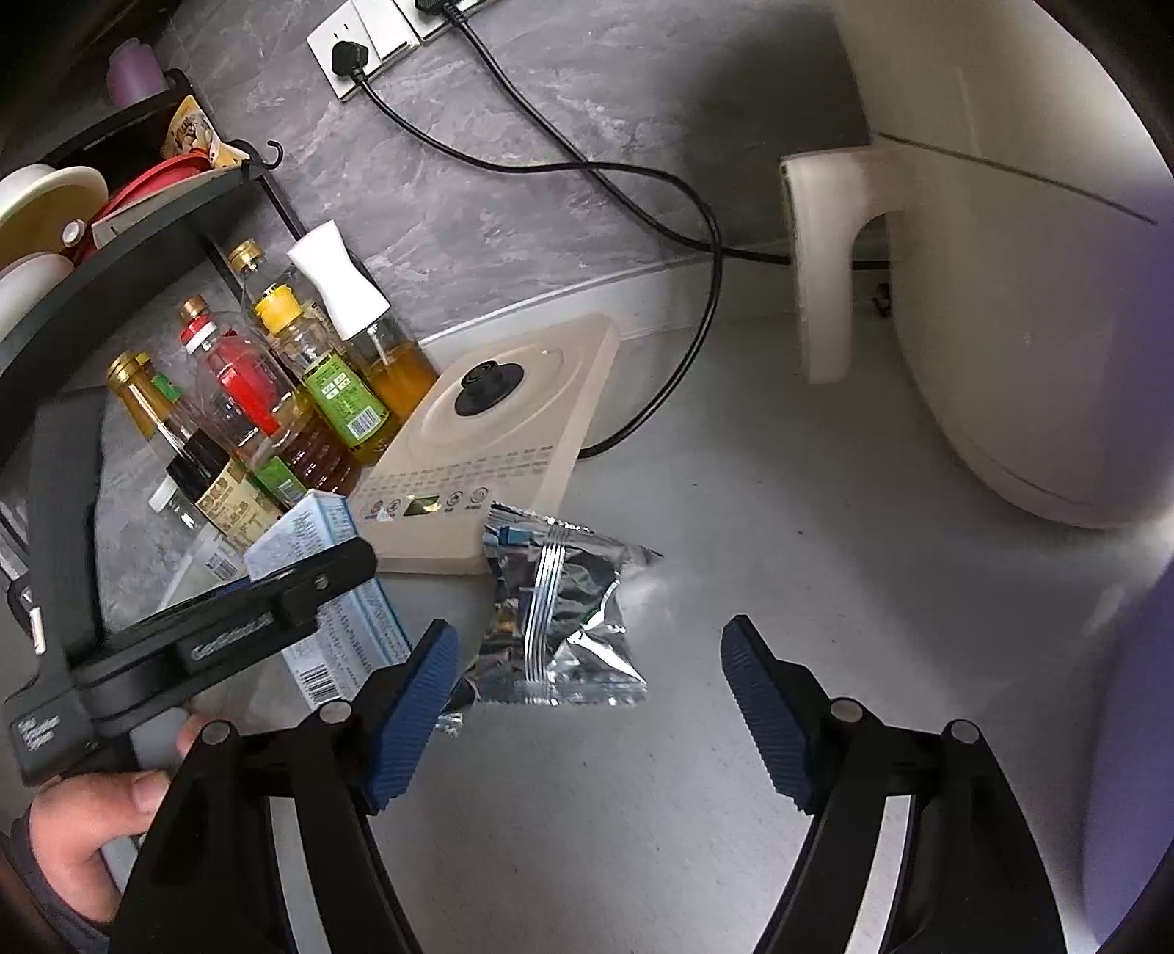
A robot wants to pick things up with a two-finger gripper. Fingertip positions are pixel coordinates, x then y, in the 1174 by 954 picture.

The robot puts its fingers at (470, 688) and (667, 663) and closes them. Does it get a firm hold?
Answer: No

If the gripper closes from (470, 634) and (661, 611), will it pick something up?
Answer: Yes

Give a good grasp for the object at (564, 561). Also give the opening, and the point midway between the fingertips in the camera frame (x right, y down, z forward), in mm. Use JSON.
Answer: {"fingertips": [[477, 593], [669, 569]], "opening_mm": 85, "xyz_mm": [-9, 32, 175]}

